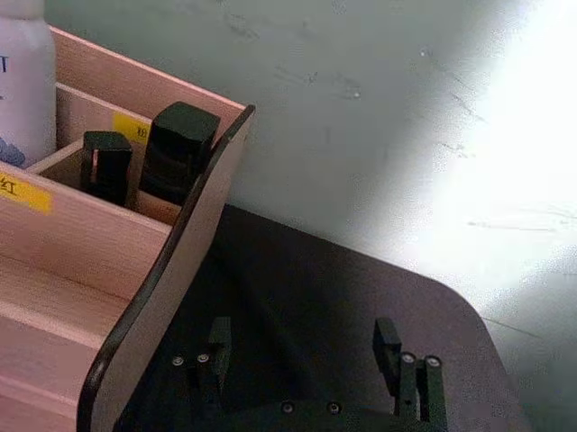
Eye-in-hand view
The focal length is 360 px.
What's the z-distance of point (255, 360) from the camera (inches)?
About 10.0 inches from the camera.
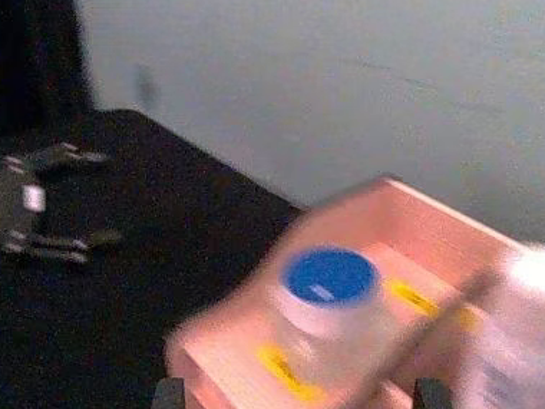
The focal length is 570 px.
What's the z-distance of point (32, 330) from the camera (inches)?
About 18.8 inches from the camera.
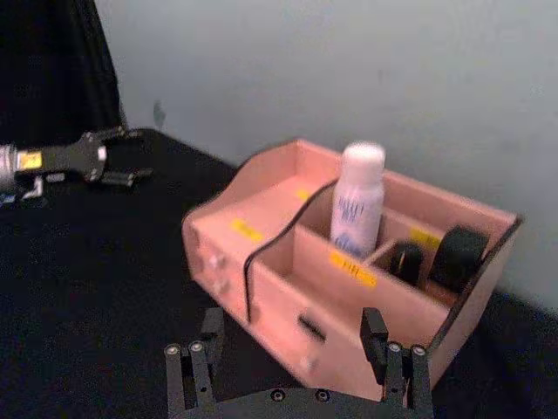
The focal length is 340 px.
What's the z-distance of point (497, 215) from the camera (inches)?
About 12.0 inches from the camera.
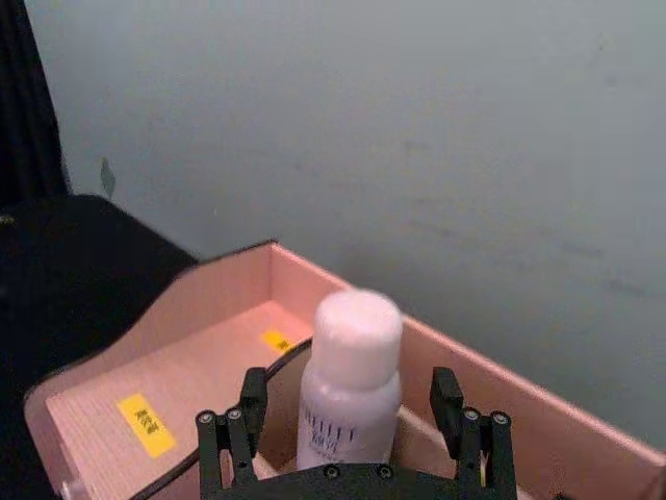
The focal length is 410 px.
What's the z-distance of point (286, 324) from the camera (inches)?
About 12.9 inches from the camera.
